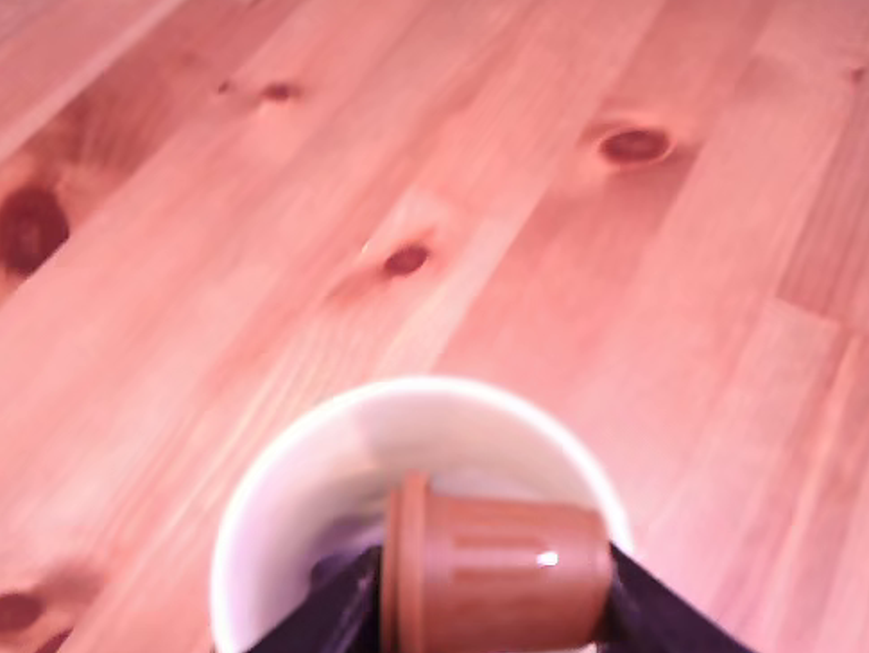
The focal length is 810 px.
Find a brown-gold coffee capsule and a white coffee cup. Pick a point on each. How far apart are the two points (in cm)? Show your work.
Brown-gold coffee capsule: pixel (493, 571), depth ≈ 10.9 cm
White coffee cup: pixel (260, 510), depth ≈ 16.8 cm
Difference across the image ≈ 4.5 cm
Depth difference = 16.8 − 10.9 = 5.9 cm
Straight-line distance = √(difference across the image² + depth difference²) = √(4.5² + 5.9²) = 7.4 cm
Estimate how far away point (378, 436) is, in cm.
18.5
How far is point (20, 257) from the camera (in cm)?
28.8
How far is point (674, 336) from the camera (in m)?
0.283
